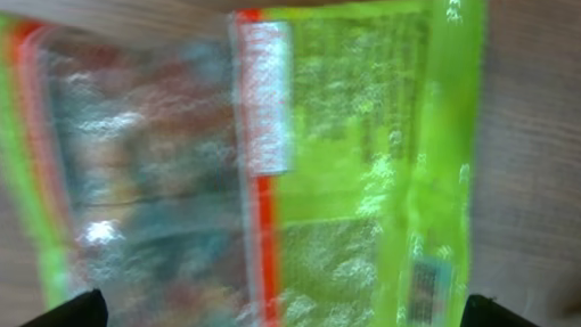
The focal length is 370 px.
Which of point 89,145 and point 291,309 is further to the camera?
point 291,309

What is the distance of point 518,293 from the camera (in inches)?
7.08

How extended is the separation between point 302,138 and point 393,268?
0.249 ft

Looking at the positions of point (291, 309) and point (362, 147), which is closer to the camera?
point (362, 147)

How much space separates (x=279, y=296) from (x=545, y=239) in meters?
0.126

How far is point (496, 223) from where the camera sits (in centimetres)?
16.6

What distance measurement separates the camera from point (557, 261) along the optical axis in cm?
17.5

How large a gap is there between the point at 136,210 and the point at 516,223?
16.8cm

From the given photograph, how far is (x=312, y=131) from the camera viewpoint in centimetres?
14.7

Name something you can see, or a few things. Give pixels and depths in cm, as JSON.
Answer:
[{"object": "green bag", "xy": [356, 166], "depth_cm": 15.1}]

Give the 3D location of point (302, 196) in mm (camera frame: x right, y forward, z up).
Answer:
(5, 156, -14)

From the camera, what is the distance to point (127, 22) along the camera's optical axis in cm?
13.1

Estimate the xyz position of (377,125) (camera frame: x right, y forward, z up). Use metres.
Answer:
(0.034, 0.147, 0.015)

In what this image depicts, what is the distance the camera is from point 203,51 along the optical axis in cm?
13.6

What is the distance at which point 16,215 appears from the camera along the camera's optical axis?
5.94 inches

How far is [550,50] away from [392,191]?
0.081 m

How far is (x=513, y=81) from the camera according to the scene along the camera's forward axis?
0.147 metres
